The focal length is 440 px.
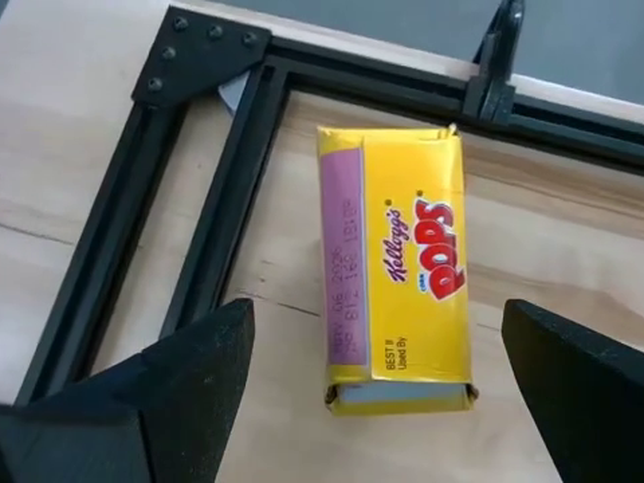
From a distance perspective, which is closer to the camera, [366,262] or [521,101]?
[366,262]

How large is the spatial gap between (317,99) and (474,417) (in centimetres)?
19.8

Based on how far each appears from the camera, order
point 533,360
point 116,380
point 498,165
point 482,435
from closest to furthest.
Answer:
1. point 116,380
2. point 533,360
3. point 482,435
4. point 498,165

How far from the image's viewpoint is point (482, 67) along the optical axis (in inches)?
9.34

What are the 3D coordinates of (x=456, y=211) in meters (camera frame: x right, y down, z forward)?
(0.036, -0.008, 0.113)

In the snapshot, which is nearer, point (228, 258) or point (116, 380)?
point (116, 380)

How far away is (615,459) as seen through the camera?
67mm

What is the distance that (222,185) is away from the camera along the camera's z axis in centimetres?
23.3

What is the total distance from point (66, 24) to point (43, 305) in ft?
0.57

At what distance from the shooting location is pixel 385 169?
0.371ft

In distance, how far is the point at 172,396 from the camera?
0.07 metres

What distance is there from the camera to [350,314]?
105mm

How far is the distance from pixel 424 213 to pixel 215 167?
0.17 meters

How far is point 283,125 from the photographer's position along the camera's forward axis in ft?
0.85

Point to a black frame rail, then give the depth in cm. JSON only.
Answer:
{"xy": [235, 201], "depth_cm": 23.5}

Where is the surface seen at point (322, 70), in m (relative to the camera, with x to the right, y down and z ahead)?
(0.001, -0.098, 0.251)

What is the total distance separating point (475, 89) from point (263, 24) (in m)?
0.13

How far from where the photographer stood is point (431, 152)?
4.57 inches

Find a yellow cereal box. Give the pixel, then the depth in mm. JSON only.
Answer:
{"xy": [397, 269], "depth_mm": 106}
